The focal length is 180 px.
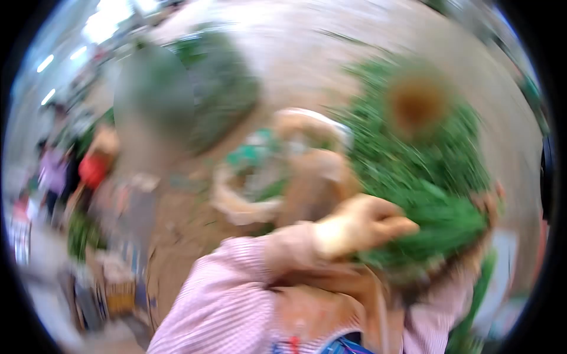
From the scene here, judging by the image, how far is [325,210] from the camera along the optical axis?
13.15 inches

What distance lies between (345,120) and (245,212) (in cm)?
60.8

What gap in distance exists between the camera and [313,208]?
0.351 m

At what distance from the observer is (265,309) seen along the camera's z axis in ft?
0.585

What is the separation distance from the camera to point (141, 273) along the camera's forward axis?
81.1 centimetres

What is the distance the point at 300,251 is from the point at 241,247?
0.106m

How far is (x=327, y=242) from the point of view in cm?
22.8

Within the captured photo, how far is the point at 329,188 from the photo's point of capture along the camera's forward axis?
32.5cm

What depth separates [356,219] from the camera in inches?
8.87

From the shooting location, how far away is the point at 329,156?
1.156ft

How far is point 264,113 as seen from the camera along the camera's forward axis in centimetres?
90.5

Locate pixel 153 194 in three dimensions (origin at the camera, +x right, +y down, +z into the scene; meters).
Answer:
(-0.771, 0.099, 0.925)

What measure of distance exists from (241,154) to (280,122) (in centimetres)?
24.0

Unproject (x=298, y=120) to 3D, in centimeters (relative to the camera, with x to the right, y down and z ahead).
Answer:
(9.2, -27.2, 80.8)

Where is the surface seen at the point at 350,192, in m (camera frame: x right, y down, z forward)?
(0.133, 0.026, 0.316)

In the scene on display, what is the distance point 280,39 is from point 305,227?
140.7 cm

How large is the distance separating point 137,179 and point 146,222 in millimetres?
339

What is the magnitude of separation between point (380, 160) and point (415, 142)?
195mm
